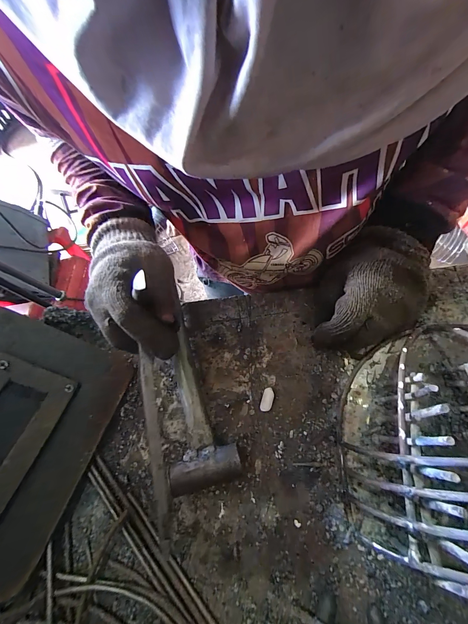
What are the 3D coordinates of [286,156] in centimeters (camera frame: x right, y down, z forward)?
(3.4, -10.0, 17.4)

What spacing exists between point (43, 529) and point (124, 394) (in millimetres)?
130

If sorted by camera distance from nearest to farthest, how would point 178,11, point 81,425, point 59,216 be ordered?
point 178,11
point 81,425
point 59,216

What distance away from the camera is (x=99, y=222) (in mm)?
281

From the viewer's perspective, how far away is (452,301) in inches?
12.21

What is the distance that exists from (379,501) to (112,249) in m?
0.338

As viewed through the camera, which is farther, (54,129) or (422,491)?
(54,129)

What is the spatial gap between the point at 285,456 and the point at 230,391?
85 mm

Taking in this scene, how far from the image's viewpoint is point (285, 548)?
243 mm

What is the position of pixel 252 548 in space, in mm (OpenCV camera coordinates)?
(17, 214, 245)

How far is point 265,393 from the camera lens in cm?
29.1

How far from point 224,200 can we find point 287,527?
31.2 centimetres

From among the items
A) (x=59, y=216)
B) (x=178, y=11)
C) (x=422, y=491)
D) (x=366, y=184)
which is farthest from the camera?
(x=59, y=216)

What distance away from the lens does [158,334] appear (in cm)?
23.1

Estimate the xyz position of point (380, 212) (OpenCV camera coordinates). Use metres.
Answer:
(0.156, -0.105, 0.286)

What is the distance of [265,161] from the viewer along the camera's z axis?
0.176m

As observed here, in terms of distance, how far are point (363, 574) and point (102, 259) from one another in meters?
0.358

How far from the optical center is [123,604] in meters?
0.235

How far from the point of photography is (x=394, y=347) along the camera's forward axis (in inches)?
11.83

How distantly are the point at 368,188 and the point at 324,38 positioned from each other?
11.9 centimetres

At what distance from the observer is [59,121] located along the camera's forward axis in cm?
22.1

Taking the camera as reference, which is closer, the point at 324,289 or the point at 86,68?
the point at 86,68

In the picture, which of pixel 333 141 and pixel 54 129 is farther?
pixel 54 129
